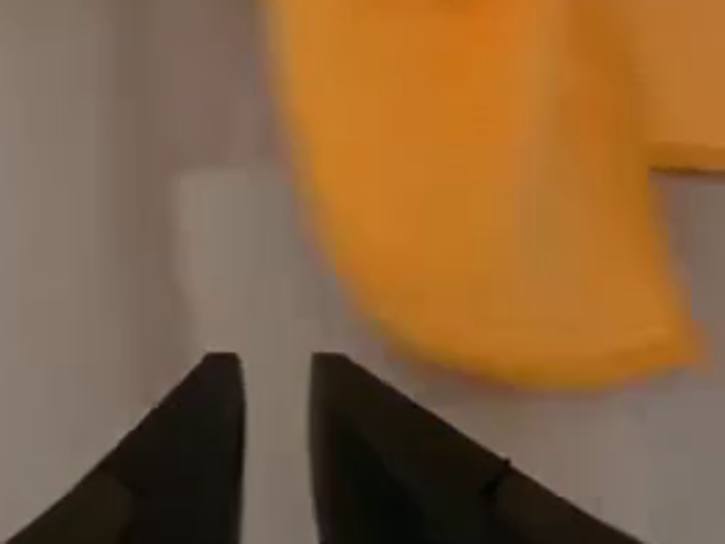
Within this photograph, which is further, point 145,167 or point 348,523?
point 145,167

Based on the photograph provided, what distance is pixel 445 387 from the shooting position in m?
0.20

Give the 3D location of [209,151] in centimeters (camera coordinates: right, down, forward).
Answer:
(-3.6, -2.8, 20.8)

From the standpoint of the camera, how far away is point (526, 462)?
0.20 m

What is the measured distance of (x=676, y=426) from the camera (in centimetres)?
20.1

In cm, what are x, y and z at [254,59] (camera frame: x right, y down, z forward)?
(-2.6, -5.1, 21.2)

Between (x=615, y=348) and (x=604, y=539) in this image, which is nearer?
(x=604, y=539)

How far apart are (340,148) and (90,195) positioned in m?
0.06

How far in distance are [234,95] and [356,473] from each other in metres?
0.14

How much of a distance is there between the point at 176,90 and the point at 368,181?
0.06m

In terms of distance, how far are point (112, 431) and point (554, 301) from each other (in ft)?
0.32

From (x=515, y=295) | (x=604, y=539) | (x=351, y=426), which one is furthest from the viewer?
(x=515, y=295)

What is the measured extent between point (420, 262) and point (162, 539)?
0.12m

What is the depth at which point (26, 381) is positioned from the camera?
199 mm

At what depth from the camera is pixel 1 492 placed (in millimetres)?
195

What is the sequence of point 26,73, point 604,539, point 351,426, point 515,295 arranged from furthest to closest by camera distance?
point 26,73, point 515,295, point 351,426, point 604,539

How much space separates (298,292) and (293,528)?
2.02 inches

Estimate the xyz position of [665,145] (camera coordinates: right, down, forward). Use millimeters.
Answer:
(64, -27, 207)

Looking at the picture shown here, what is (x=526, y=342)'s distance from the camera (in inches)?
7.20

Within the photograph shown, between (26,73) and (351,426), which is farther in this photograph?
(26,73)

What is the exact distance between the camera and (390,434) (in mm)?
85

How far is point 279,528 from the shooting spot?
0.642ft

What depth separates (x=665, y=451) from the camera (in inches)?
7.88
